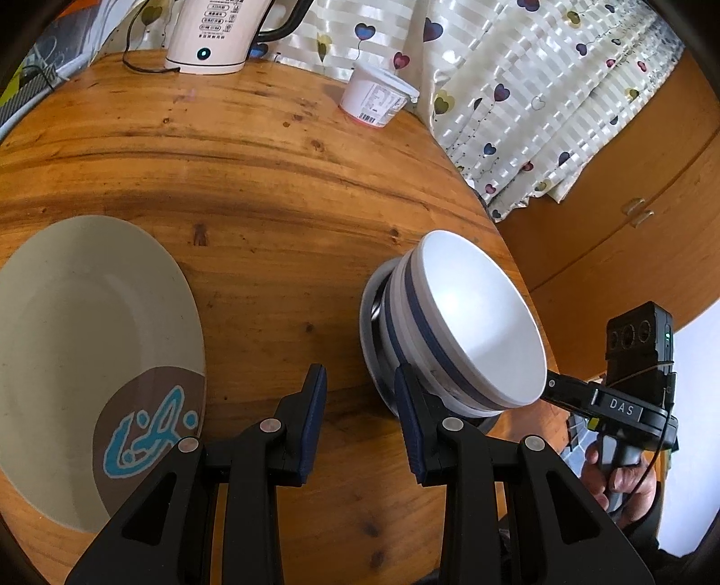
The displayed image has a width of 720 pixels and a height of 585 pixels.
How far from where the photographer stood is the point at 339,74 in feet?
1.584

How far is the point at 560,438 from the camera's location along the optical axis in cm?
26.0

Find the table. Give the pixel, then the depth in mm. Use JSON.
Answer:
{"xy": [269, 171], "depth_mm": 219}

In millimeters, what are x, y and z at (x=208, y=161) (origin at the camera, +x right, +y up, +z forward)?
(-128, 120, 190)

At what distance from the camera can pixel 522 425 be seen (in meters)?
0.231

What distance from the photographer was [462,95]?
53.7cm

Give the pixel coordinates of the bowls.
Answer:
[468,333]

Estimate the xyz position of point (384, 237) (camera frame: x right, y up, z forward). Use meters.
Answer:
(0.024, 0.060, 0.250)

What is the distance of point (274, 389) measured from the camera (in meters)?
0.142

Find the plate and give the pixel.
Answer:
(90, 341)

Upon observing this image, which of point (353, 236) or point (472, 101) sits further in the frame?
point (472, 101)

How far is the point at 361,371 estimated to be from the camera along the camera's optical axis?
0.174 metres

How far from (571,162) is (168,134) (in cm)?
109.5

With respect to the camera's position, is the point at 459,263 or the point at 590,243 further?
the point at 590,243

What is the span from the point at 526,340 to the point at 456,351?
85mm

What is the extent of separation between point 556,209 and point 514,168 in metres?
0.226

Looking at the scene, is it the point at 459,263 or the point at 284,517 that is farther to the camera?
the point at 459,263

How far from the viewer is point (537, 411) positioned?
0.255m

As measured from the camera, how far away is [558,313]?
0.821m

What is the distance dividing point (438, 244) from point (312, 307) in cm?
8.8
